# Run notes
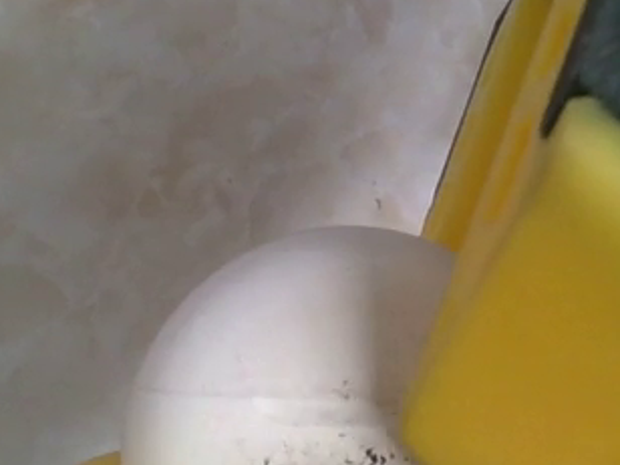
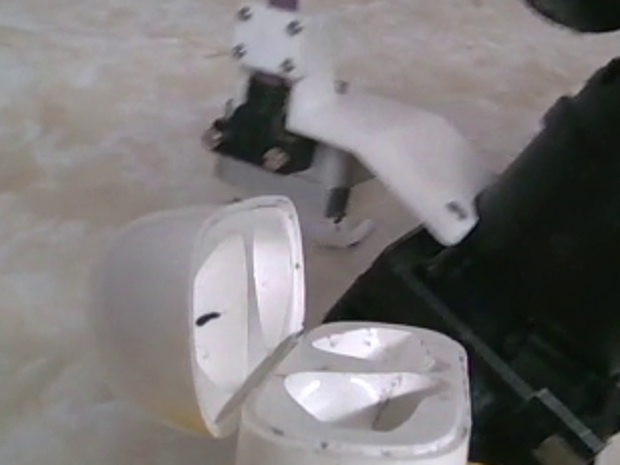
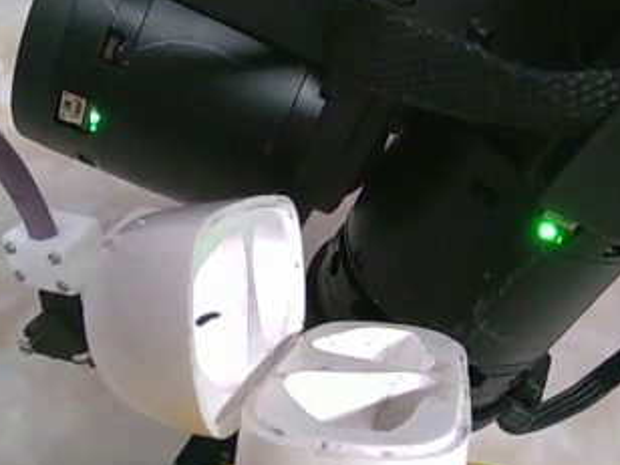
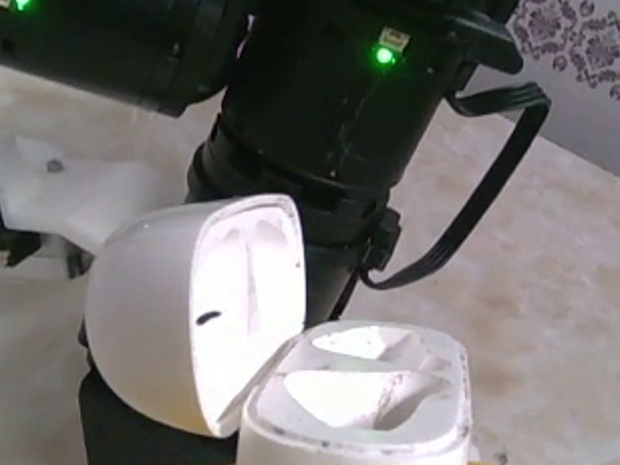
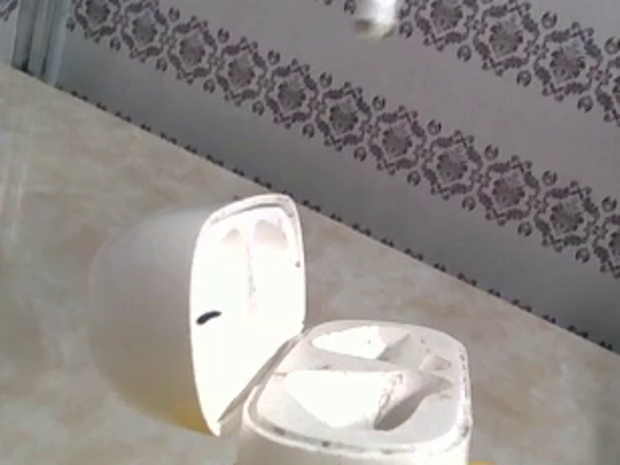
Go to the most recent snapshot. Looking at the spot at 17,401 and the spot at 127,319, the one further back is the spot at 17,401.
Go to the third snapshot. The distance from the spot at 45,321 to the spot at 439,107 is 150 mm.
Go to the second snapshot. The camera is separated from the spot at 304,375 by 76 mm.
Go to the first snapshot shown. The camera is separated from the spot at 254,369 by 79 mm.
